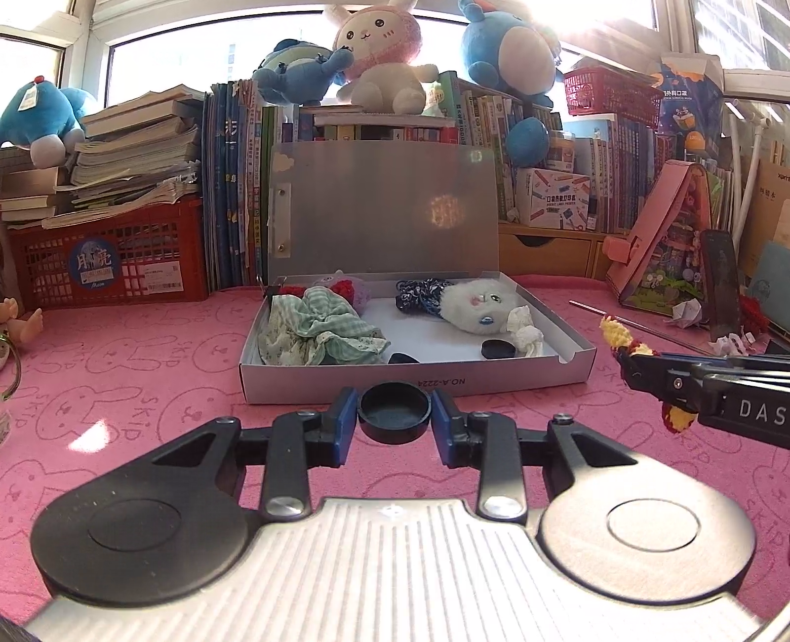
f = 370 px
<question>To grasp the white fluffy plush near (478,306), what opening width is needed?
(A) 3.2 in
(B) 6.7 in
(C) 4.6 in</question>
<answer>(A) 3.2 in</answer>
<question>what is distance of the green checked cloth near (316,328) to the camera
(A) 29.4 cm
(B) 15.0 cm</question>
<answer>(A) 29.4 cm</answer>
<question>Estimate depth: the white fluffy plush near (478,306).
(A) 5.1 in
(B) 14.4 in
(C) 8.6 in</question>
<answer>(B) 14.4 in</answer>
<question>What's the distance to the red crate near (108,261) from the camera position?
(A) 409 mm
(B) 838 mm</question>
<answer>(A) 409 mm</answer>
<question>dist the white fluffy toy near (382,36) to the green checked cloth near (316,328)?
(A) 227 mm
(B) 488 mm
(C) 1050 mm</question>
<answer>(B) 488 mm</answer>
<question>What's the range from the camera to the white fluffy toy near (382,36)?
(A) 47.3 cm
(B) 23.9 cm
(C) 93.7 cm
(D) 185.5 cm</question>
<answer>(A) 47.3 cm</answer>
